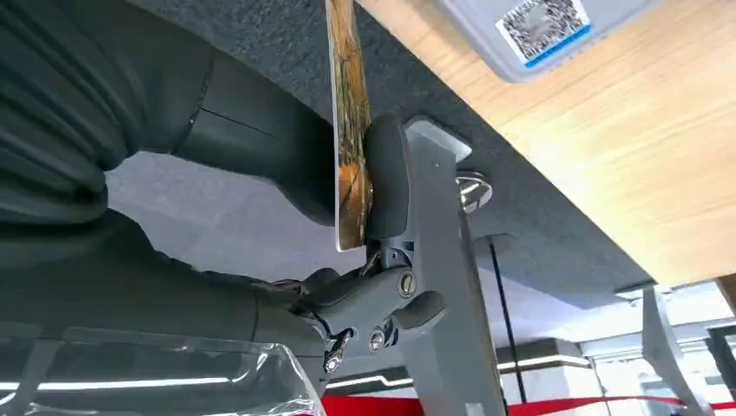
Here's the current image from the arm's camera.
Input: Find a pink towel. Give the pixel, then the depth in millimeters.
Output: I can't answer that: there isn't a pink towel in the photo.
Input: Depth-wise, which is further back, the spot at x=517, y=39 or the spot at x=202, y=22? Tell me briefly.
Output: the spot at x=202, y=22
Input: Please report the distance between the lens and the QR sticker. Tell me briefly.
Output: Maybe 118 mm.
